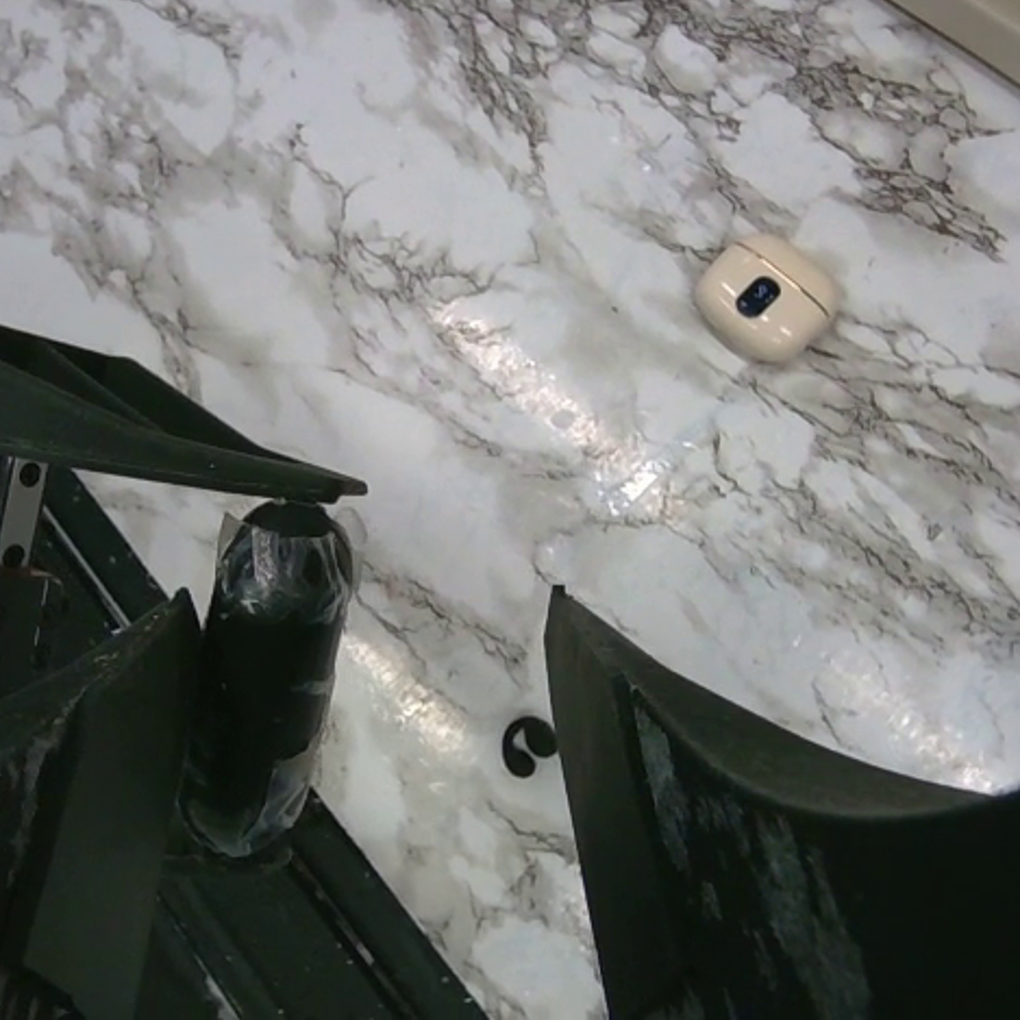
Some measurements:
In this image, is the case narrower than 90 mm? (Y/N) Y
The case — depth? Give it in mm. 353 mm
